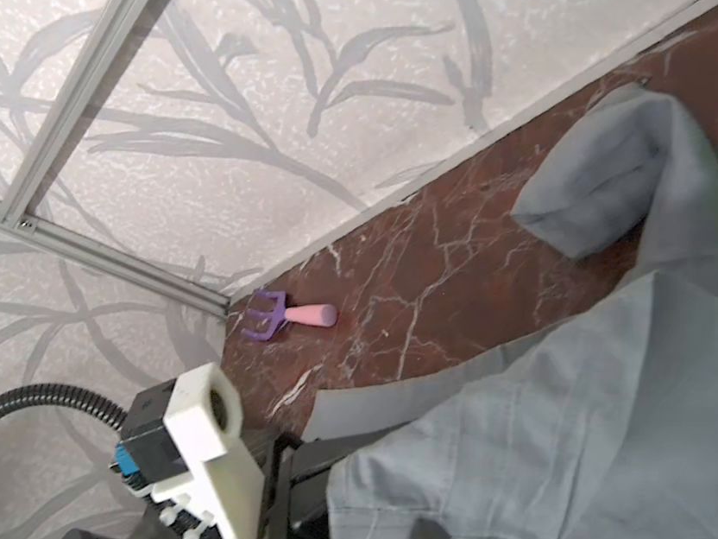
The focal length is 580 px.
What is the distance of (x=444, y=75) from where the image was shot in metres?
0.615

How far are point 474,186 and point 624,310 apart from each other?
1.270 feet

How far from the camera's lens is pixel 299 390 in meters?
0.765

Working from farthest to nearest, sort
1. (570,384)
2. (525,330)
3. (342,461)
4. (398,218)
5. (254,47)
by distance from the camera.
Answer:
(398,218) → (254,47) → (525,330) → (342,461) → (570,384)

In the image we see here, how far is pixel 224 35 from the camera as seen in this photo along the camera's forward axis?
0.575m

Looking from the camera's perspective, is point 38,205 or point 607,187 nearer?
point 607,187

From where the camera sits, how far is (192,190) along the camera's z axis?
80.0 cm

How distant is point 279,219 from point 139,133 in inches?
9.35

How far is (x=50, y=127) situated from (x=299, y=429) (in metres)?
0.462

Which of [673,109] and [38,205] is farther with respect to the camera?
[38,205]

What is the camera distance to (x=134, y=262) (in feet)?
3.159

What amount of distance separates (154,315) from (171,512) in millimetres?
758

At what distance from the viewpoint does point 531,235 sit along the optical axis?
561mm

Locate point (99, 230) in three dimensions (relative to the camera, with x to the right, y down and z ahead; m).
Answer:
(-0.424, -0.060, 0.895)

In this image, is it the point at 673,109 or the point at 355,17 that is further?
the point at 355,17

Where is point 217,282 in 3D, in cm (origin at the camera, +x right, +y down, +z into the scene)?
(-26.0, 1.9, 102.7)

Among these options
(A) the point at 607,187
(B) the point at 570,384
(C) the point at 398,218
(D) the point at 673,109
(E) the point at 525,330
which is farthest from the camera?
(C) the point at 398,218

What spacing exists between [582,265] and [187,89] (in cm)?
44.3

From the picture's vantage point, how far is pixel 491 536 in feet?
0.831

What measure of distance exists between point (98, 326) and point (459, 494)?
0.814m

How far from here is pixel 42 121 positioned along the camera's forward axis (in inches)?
27.06

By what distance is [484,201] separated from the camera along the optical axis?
62.1 centimetres

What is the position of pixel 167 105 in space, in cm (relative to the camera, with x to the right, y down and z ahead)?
(-23.2, -18.4, 66.0)
